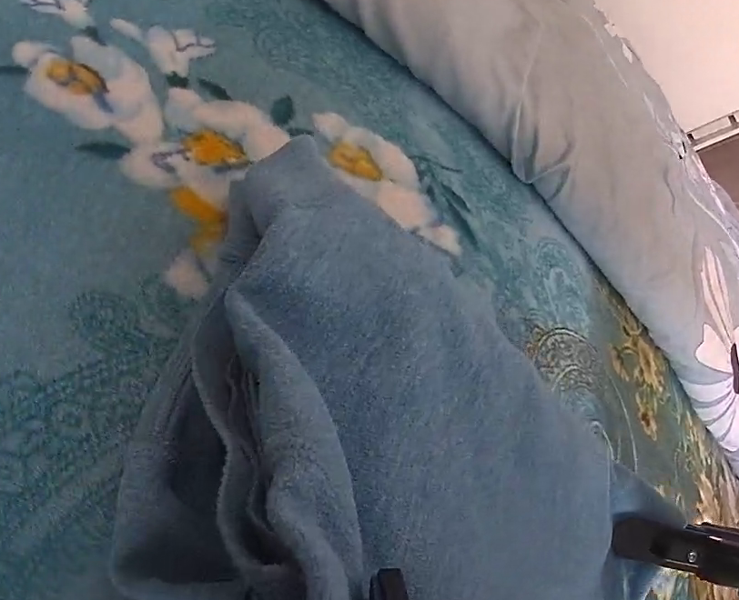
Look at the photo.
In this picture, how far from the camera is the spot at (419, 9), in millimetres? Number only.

317

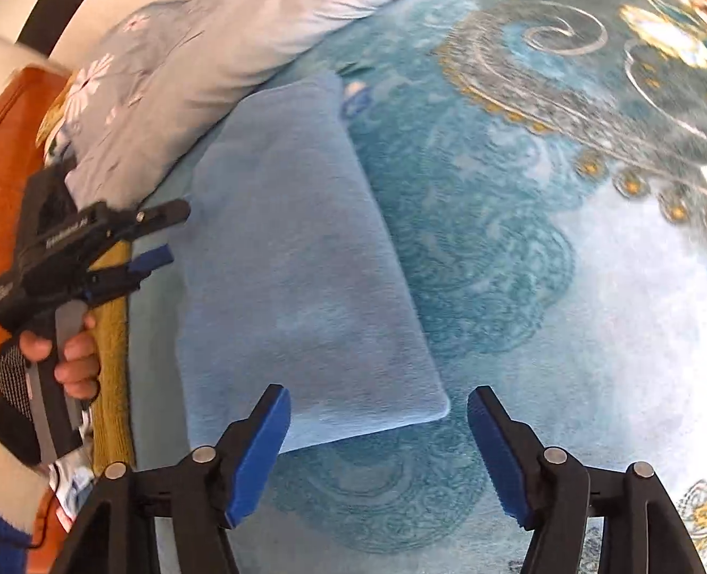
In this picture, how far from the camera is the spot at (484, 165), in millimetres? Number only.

161

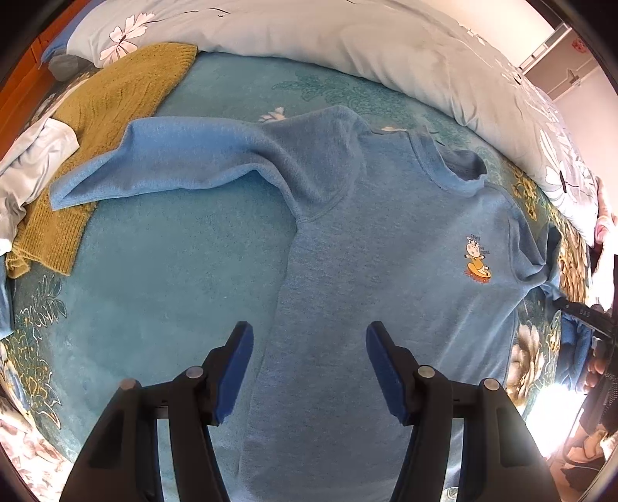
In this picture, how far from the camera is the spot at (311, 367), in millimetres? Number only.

171

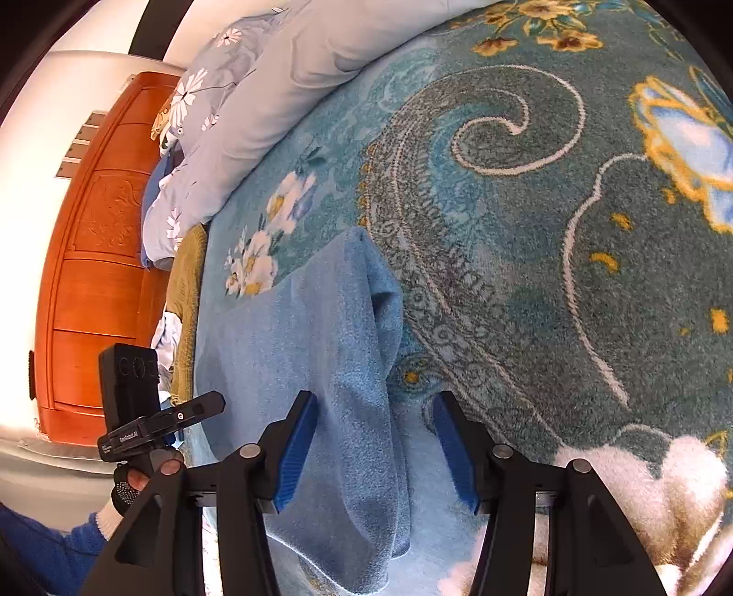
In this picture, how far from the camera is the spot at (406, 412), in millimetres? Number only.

130

